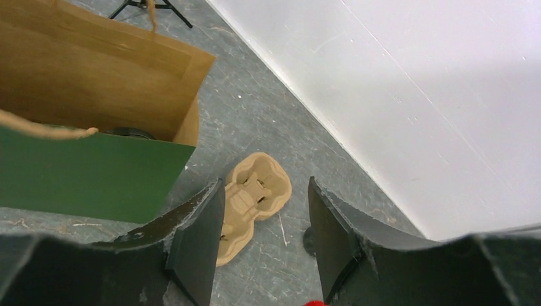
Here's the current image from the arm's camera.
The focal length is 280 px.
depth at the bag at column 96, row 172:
27.2 cm
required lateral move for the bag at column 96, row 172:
left
